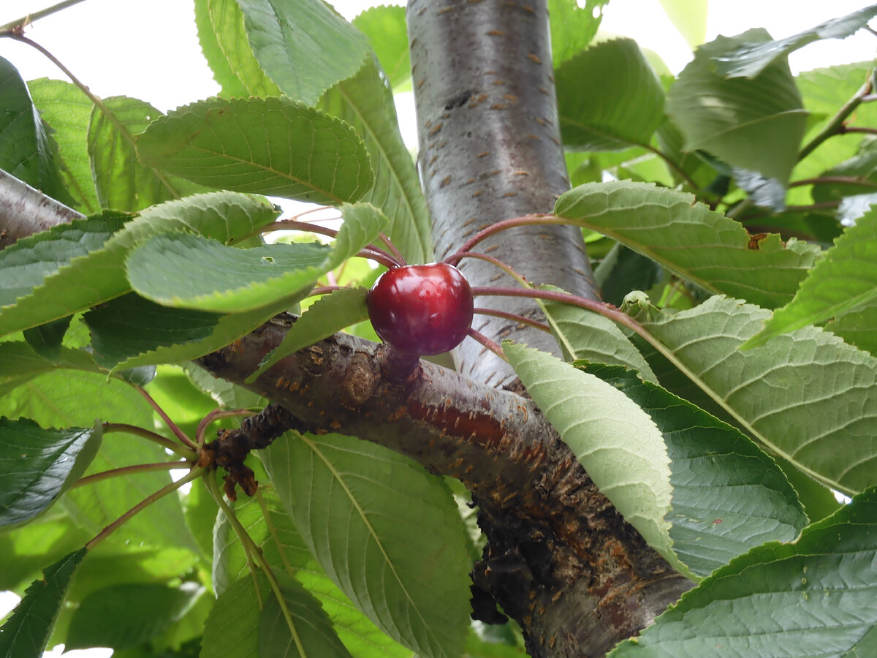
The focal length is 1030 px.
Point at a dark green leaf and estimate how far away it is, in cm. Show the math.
Pixel: (259, 149)
Edge pixels: (140, 135), (370, 167)
Size in the image = √((370 - 140)² + (167 - 135)²) = 232 px
True size ≈ 4.9 cm
Distance = focal length · true size / size in the image = 1030 · 4.9 / 232 = 21.8 cm
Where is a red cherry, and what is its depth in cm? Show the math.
Pixel: (421, 308)
Edge pixels: (368, 307), (472, 308)
Size in the image = √((472 - 368)² + (308 - 307)²) = 104 px
True size ≈ 2.1 cm
Distance = focal length · true size / size in the image = 1030 · 2.1 / 104 = 20.8 cm
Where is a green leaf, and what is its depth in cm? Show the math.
Pixel: (691, 240)
Edge pixels: (562, 194), (802, 279)
Size in the image = √((802 - 562)² + (279 - 194)²) = 255 px
True size ≈ 6.3 cm
Distance = focal length · true size / size in the image = 1030 · 6.3 / 255 = 25.4 cm
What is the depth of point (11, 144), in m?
0.271
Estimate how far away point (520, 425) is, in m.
0.242
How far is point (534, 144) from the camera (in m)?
0.339
